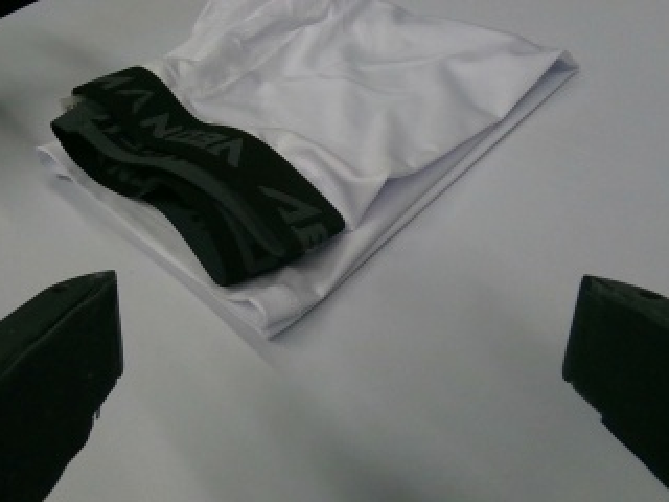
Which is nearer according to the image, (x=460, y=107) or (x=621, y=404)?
(x=621, y=404)

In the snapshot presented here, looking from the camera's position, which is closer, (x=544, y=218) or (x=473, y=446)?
(x=473, y=446)

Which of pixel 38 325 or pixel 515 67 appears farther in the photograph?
pixel 515 67

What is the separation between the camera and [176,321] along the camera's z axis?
0.174 meters

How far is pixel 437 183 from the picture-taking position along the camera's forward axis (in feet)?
0.665

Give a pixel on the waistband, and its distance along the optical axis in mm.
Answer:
[199, 174], 175 mm

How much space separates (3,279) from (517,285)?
0.737 feet

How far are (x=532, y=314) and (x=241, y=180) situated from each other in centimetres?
11.4

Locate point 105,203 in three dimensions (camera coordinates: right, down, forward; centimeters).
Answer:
(-11.6, -2.4, 22.0)

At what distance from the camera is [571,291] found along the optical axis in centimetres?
16.2

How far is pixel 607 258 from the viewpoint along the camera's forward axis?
16.9 centimetres

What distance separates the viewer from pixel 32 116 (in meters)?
0.296

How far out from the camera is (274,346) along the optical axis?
0.533 feet

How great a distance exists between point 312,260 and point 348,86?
12.5 centimetres

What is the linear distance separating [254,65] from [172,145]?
0.376 feet

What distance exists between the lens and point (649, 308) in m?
0.075

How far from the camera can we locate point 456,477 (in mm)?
129

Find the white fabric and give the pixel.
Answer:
[377,84]

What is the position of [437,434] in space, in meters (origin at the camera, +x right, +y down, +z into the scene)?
(0.030, 0.054, 0.137)
